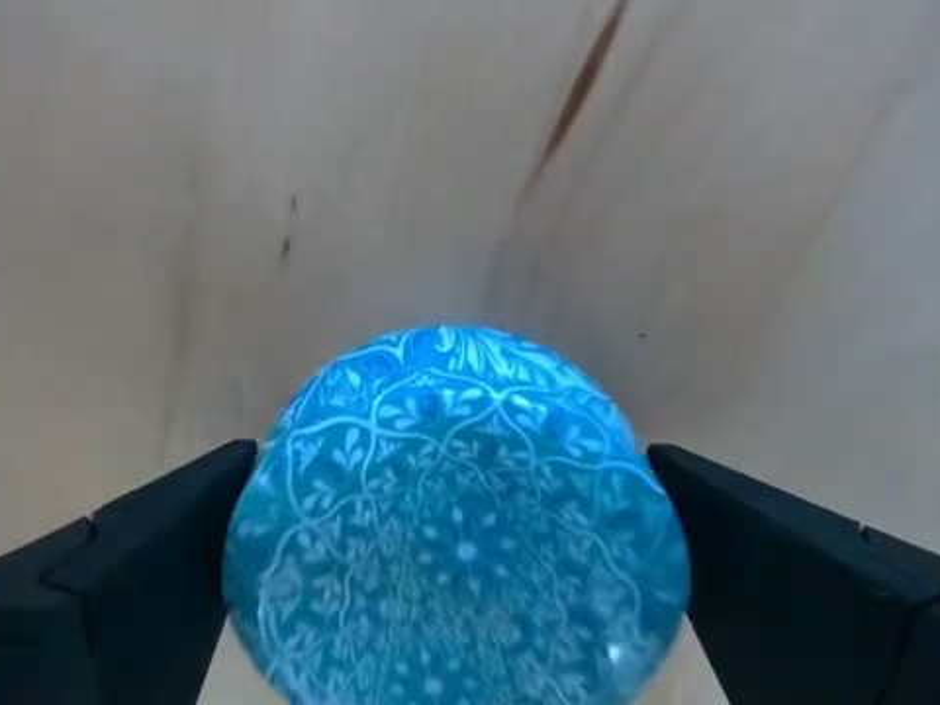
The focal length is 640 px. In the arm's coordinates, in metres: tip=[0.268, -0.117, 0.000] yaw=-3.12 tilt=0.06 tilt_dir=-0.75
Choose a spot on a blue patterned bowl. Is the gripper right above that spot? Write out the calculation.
Blue patterned bowl: at (455, 514)
Going straight down, the gripper lands at: (448, 469)
Offset right in the picture ≈ 0.000 m
Offset up in the picture ≈ 0.009 m, after correcting for the viewing angle (in raw pixels, the point is below the landing spot)
Picture right, in the arm's axes = (cos(yaw), sin(yaw)) = (cos(-3.12), sin(-3.12)) = (-1.000, -0.022)
Picture up, in the arm's axes = (-sin(yaw), cos(yaw)) = (0.022, -1.000)
Move = offset right · picture right + offset up · picture up = 0.000 · (-1.000, -0.022) + 0.009 · (0.022, -1.000) = (0.000, -0.009) m
Goal = tip + move = (0.268, -0.117) + (0.000, -0.009) = (0.268, -0.126) m
Distance to move = √(0.000² + (-0.009)²) = 0.009 m
Lined up (within 0.02 m)? 0.009 < 0.02, so yes
